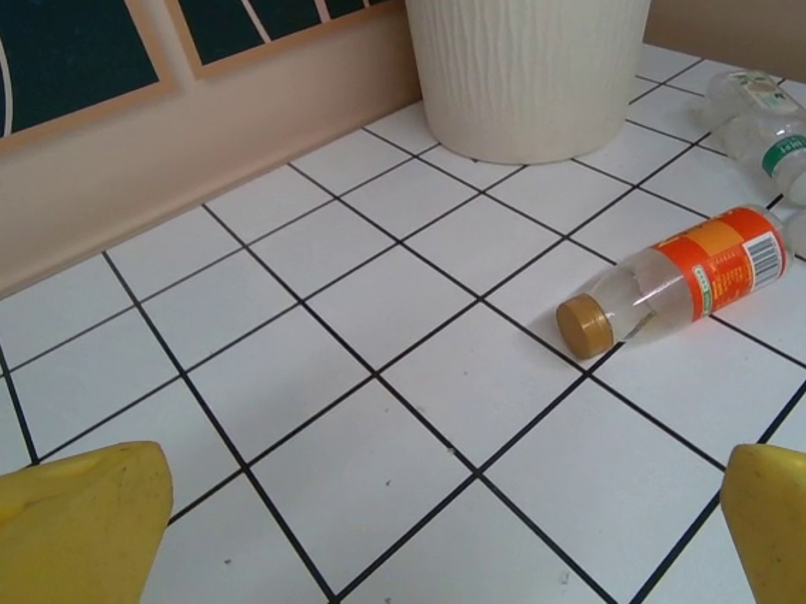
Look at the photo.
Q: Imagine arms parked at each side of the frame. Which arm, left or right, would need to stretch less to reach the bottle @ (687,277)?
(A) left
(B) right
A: B
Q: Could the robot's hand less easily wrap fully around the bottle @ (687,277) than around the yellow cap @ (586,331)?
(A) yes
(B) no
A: A
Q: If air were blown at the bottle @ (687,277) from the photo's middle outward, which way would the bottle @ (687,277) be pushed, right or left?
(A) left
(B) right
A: B
